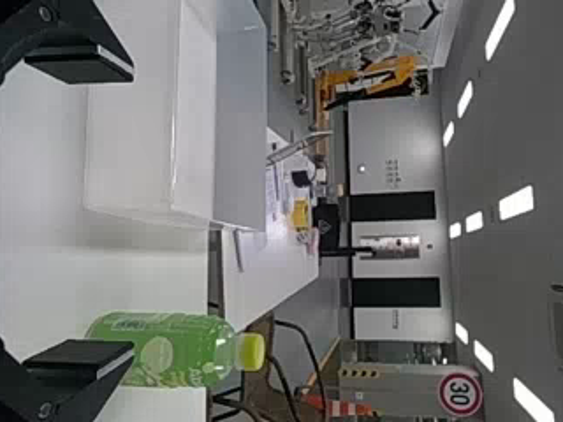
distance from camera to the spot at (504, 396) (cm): 526
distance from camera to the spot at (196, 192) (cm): 56
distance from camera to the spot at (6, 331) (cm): 28
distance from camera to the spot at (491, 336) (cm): 582
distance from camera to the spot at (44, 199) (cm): 32
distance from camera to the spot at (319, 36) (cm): 442
